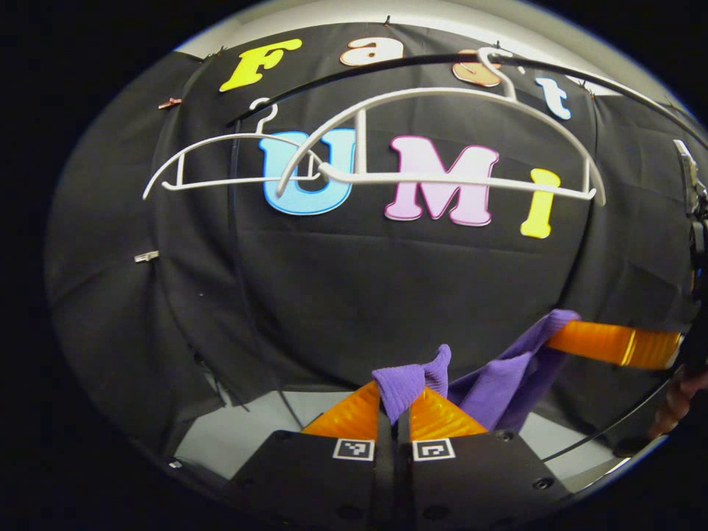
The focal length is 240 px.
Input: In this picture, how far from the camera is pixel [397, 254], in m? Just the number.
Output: 0.728
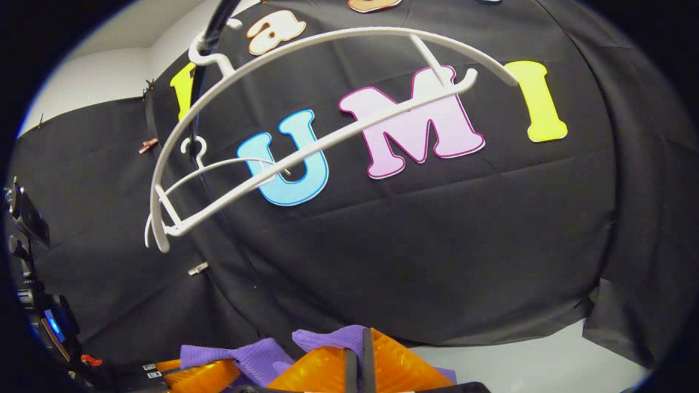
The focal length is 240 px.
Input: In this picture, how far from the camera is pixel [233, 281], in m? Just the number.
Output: 0.968
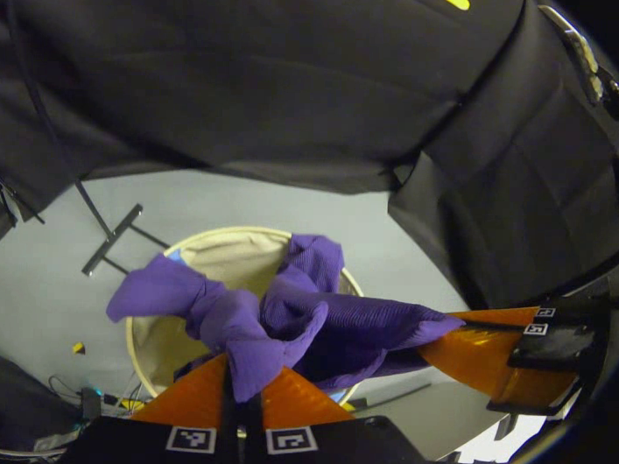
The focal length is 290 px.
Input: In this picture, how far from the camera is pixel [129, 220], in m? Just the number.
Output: 0.773
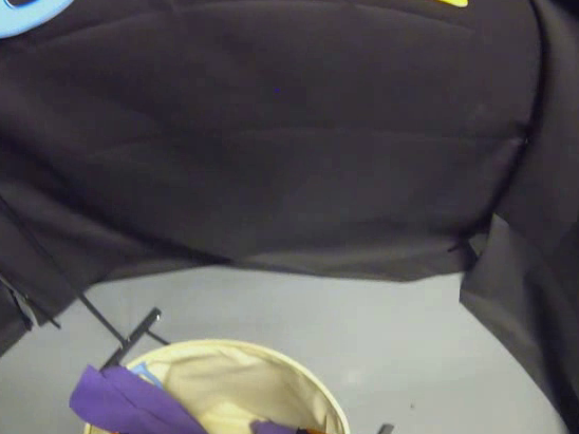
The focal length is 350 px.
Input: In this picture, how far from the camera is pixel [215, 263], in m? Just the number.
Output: 1.131
